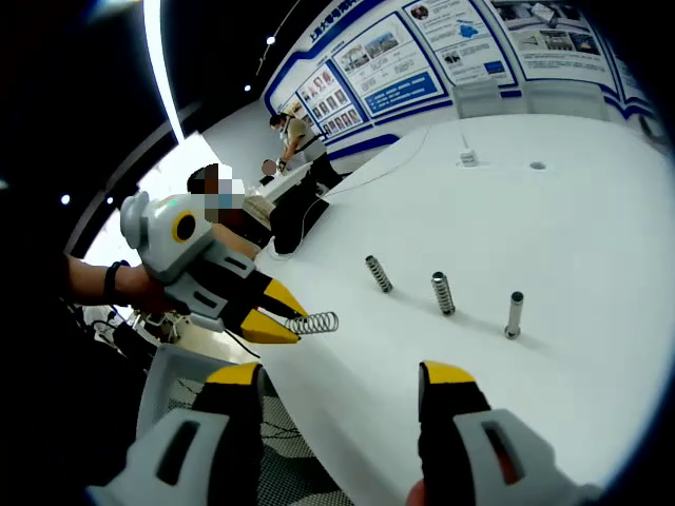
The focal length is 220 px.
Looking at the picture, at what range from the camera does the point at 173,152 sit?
2.917 metres

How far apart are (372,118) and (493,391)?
119.70 inches

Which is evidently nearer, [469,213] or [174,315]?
[469,213]

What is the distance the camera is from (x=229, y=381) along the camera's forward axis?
0.254 ft

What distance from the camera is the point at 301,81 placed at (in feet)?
8.497

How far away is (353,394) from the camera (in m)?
0.204

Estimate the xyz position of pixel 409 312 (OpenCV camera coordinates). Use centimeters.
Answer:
(8.0, 6.1, 24.9)

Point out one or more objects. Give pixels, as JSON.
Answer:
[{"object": "loose spring", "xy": [317, 324]}]

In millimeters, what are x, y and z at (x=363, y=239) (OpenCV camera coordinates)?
(42, -41, 429)

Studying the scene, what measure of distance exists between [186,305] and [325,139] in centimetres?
390.0

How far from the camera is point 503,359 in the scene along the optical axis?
0.146 meters

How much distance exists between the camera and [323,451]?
16.3cm

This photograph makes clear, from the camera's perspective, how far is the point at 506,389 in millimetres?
125

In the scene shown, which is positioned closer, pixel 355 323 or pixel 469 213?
pixel 355 323

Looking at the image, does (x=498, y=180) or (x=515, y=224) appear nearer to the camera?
(x=515, y=224)

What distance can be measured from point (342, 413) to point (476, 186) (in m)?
0.435

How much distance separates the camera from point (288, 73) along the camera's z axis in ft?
8.448

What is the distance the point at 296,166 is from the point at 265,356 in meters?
2.531
